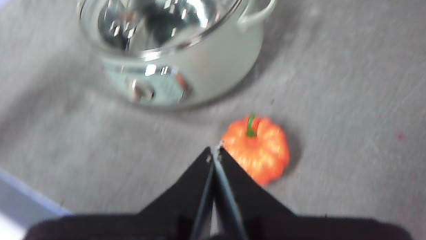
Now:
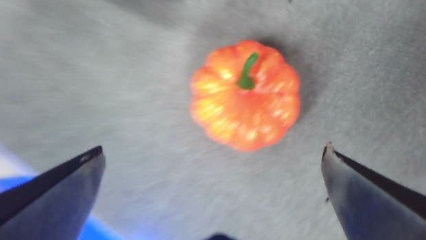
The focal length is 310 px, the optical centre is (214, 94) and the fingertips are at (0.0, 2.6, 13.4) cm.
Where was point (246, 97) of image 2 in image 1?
[252, 142]
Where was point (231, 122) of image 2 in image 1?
[246, 158]
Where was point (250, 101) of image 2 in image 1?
[255, 144]
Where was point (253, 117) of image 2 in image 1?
[259, 153]
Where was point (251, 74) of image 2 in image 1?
[253, 128]
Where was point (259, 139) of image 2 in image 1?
[265, 166]
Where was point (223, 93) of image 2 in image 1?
[238, 142]
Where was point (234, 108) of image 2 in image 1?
[246, 149]
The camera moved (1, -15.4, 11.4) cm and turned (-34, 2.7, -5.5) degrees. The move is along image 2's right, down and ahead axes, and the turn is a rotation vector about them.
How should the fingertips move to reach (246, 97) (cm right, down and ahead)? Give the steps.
In image 1: (252, 142)
Lens distortion: small
With the camera's turn undone = (252, 142) rotated by (34, -2.7, 5.5) degrees = (244, -48)
Shift in y = -48 - 97 = -145 px
Pixels from centre = -48 - 94 = -142 px
Depth = (focal length * move down - pixels from centre * move ahead) / shift = (310 * (-15.4) - (-142) * 11.4) / (-145) = (-4774 - (-1618.8)) / (-145) = -3155.2 / (-145) = 21.8 cm
Right of the camera = (x - centre x) * depth / focal length = (246 - 214) * 21.8 / 310 = 2.3 cm
Down from the camera = (y - centre y) * depth / focal length = (97 - 94) * 21.8 / 310 = 0.2 cm
Offset = (right, down, depth) - fingertips = (2.3, 0.2, 21.8) - (0.0, 2.6, 13.4) = (2.3, -2.4, 8.4) cm
Between the fingers? no
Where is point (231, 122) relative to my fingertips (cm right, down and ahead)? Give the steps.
In image 1: (246, 158)
Lens distortion: small
With the camera's turn undone = (246, 158) rotated by (34, -2.7, 5.5) degrees = (235, -31)
Shift in y = -31 - 122 = -153 px
Pixels from centre = -31 - 94 = -125 px
Depth = (focal length * move down - pixels from centre * move ahead) / shift = (310 * (-15.4) - (-125) * 11.4) / (-153) = (-4774 - (-1425)) / (-153) = -3349 / (-153) = 21.9 cm
Right of the camera = (x - centre x) * depth / focal length = (231 - 214) * 21.9 / 310 = 1.2 cm
Down from the camera = (y - centre y) * depth / focal length = (122 - 94) * 21.9 / 310 = 2.0 cm
Offset = (right, down, depth) - fingertips = (1.2, 2.0, 21.9) - (0.0, 2.6, 13.4) = (1.2, -0.6, 8.5) cm
Between the fingers? no
